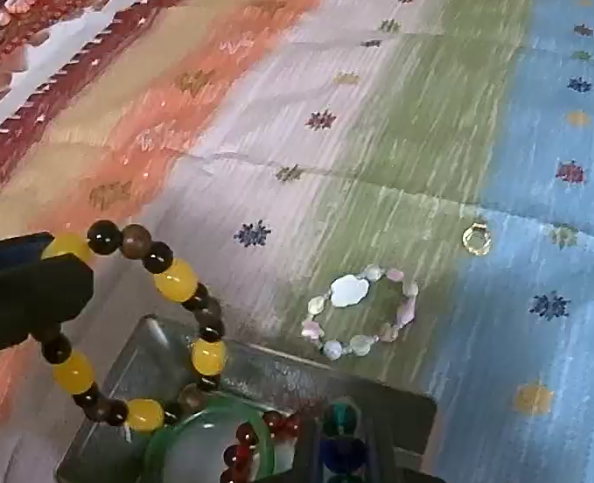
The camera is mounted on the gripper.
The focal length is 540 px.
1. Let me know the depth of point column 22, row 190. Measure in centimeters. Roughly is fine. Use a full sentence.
The picture puts point column 22, row 190 at a depth of 43 centimetres.
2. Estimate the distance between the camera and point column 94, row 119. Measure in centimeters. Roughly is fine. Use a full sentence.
Point column 94, row 119 lies at roughly 48 centimetres from the camera.
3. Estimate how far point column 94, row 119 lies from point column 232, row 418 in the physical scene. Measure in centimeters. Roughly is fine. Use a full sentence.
The direct distance between point column 232, row 418 and point column 94, row 119 works out to 34 centimetres.
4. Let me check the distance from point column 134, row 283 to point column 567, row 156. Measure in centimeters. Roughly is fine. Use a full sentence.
In the real scene, point column 134, row 283 and point column 567, row 156 are separated by 32 centimetres, point to point.
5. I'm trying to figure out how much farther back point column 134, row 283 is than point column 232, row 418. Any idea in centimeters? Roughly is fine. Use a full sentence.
Measured from the camera, point column 134, row 283 sits behind point column 232, row 418 by 7 centimetres.
